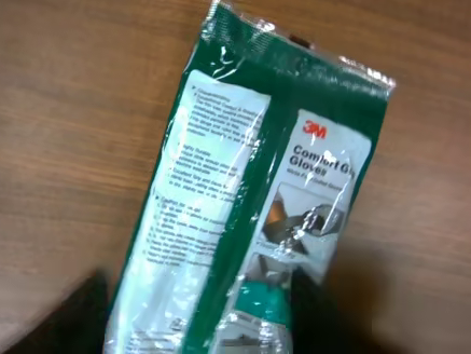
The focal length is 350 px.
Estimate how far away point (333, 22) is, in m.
0.23
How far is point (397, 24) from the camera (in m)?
0.24
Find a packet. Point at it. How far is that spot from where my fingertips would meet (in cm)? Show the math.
Where the fingertips would meet: at (196, 284), depth ≈ 9.5 cm
Packet: at (279, 109), depth ≈ 21.5 cm
Ahead = object depth - fingertip depth = 21.5 - 9.5 = 12.0 cm
Right of the fingertips ≈ 5.0 cm
Down from the fingertips ≈ -6.5 cm
Distance = √(ahead² + right² + down²) = √(12.0² + 5.0² + (-6.5)²) = 14.5 cm
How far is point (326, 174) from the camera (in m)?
0.22
